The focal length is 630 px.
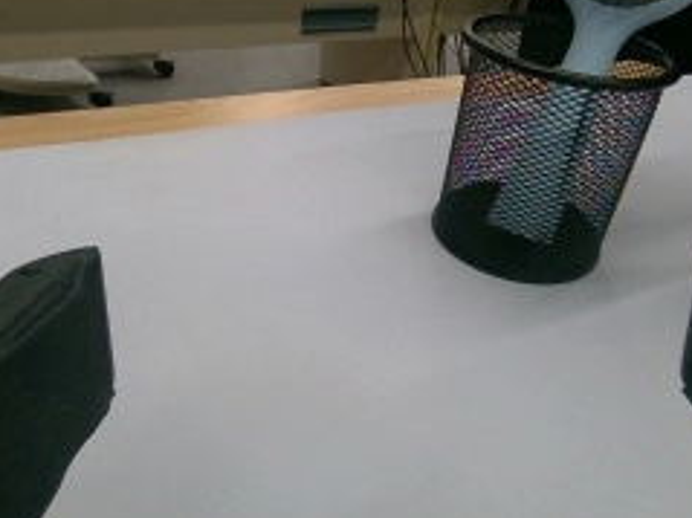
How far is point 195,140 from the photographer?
37.0 cm

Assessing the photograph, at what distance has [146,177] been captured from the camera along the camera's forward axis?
0.328m

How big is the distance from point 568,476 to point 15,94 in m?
1.973

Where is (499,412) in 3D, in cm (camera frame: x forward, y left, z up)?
(22.2, -5.3, -5.3)

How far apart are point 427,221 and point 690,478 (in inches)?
6.37

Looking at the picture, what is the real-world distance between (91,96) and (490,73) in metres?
1.807

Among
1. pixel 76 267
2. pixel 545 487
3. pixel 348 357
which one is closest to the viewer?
pixel 76 267

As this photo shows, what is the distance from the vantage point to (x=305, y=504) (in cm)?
18.5

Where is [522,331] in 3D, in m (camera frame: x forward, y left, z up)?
(0.259, -0.071, -0.029)

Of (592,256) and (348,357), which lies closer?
(348,357)

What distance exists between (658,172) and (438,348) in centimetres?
23.9

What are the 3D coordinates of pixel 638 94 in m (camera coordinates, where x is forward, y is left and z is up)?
(0.240, -0.111, 0.063)

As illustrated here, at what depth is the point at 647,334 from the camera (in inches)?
10.43

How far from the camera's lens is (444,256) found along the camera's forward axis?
0.297 metres

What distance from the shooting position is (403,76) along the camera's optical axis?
172.1 centimetres

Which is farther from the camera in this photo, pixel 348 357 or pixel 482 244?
pixel 482 244

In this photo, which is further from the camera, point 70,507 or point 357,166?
point 357,166

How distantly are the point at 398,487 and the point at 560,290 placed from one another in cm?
13.3

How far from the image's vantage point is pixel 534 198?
266 millimetres

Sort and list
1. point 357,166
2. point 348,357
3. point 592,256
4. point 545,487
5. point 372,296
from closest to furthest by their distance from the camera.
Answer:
point 545,487, point 348,357, point 372,296, point 592,256, point 357,166

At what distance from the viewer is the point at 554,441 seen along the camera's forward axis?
0.700 feet

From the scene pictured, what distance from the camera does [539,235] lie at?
276 millimetres

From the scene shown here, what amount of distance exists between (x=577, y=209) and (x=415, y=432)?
0.404ft
